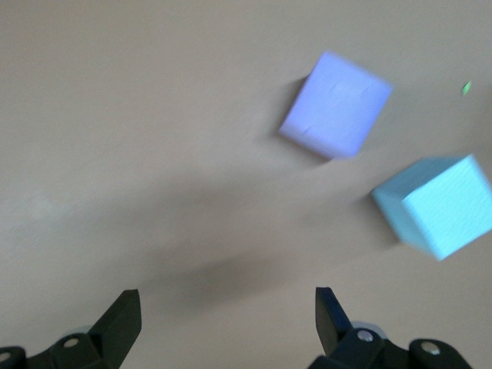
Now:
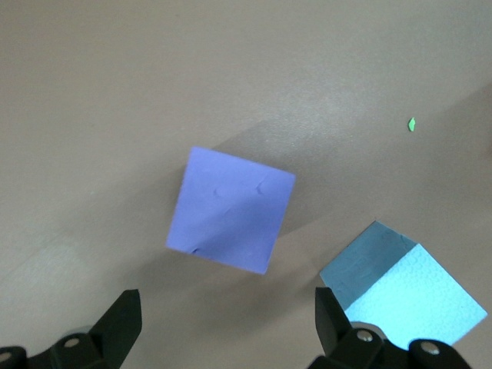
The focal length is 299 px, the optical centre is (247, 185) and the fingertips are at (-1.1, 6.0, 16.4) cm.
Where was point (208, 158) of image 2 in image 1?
[333, 63]
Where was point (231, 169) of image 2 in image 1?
[347, 75]
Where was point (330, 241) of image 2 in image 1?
[384, 169]
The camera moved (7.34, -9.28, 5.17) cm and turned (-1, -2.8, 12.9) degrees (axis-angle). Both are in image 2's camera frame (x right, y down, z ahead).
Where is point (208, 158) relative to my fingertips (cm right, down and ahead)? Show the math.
In image 1: (333, 63)
Lens distortion: small
Corrected for the turn = (333, 63) rotated by (1, 2.8, -12.9) degrees = (319, 37)
Parallax in y = 37 - 158 = -121 px
Pixels from centre = 37 - 185 = -148 px
Depth = (focal length * move down - pixels from centre * move ahead) / parallax = (299 * (-9.28) - (-148) * 5.17) / (-121) = (-2774.72 - (-765.16)) / (-121) = -2009.56 / (-121) = 16.6 cm
Right of the camera = (x - centre x) * depth / focal length = (208 - 247) * 16.6 / 299 = -2.2 cm
Down from the camera = (y - centre y) * depth / focal length = (158 - 185) * 16.6 / 299 = -1.5 cm
From the fingertips = (right, down, depth) - fingertips = (-2.2, -1.5, 16.6) - (-1.1, 6.0, 16.4) = (-1.1, -7.5, 0.2) cm
Between the fingers? no
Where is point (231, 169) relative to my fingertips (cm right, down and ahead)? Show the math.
In image 1: (347, 75)
Lens distortion: small
Corrected for the turn = (347, 75) rotated by (1, 2.8, -12.9) degrees = (336, 46)
Parallax in y = 46 - 169 = -123 px
Pixels from centre = 46 - 185 = -139 px
Depth = (focal length * move down - pixels from centre * move ahead) / parallax = (299 * (-9.28) - (-139) * 5.17) / (-123) = (-2774.72 - (-718.63)) / (-123) = -2056.09 / (-123) = 16.7 cm
Right of the camera = (x - centre x) * depth / focal length = (231 - 247) * 16.7 / 299 = -0.9 cm
Down from the camera = (y - centre y) * depth / focal length = (169 - 185) * 16.7 / 299 = -0.9 cm
From the fingertips = (right, down, depth) - fingertips = (-0.9, -0.9, 16.7) - (-1.1, 6.0, 16.4) = (0.2, -6.9, 0.3) cm
Between the fingers? no
